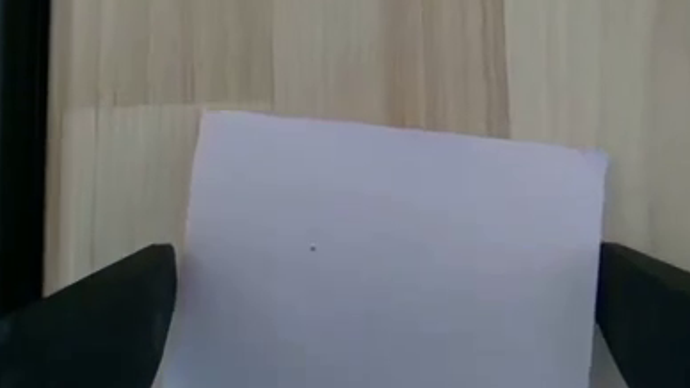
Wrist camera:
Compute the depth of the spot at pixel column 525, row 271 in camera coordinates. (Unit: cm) 10 cm.
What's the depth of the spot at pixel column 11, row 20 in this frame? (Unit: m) 0.11 m.
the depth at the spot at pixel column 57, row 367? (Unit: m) 0.07 m.
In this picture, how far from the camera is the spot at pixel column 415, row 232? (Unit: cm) 10 cm.
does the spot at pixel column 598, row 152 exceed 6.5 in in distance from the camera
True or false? False.
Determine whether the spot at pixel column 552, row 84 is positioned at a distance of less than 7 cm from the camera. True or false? False.
